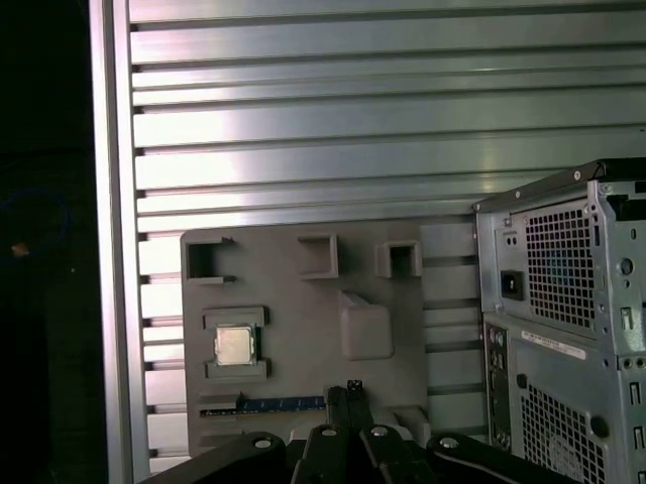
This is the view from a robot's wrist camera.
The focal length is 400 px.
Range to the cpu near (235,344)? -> Approximately 34.9 centimeters.
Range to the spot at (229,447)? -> Approximately 10.1 centimeters.
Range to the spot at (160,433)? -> Approximately 36.4 centimeters.
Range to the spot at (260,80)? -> Approximately 37.9 centimeters.
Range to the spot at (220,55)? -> Approximately 37.9 centimeters.
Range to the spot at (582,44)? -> Approximately 38.7 centimeters.
